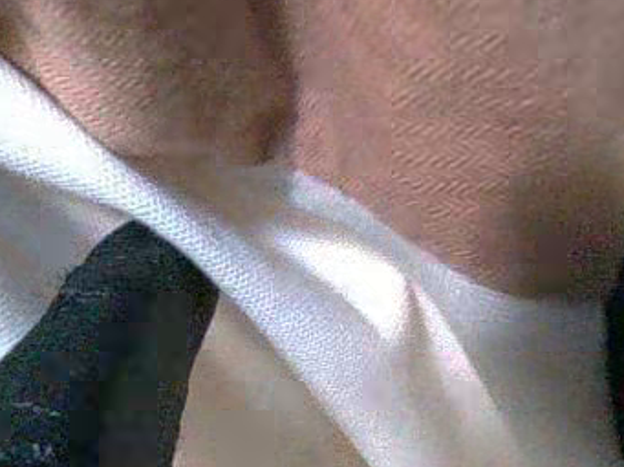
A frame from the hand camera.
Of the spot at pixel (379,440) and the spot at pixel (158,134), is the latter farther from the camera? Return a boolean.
False
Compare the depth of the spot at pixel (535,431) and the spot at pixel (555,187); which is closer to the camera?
The spot at pixel (555,187).
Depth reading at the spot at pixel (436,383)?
About 9.3 centimeters.
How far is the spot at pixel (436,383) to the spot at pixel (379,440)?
About 1.5 centimeters.
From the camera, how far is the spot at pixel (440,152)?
About 7.0 centimeters.
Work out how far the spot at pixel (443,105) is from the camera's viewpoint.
About 6.6 centimeters.
